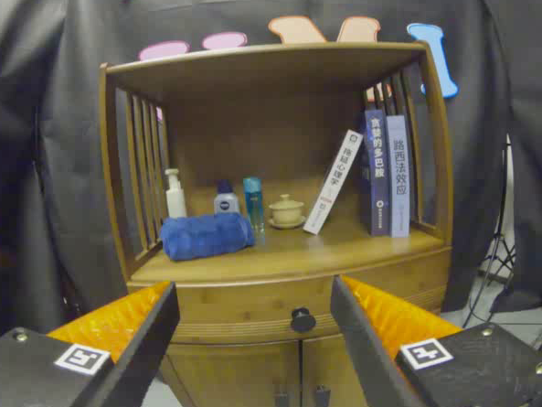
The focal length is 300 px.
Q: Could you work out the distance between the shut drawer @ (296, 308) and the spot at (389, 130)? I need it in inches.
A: About 15in
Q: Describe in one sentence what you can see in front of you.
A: A wooden cabinet with an open shelf holds a rolled cloth, a few bottles, a small lidded cup on a saucer and three books, with my two gripper fingers in the foreground and a dark curtain behind.
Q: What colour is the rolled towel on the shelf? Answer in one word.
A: Blue
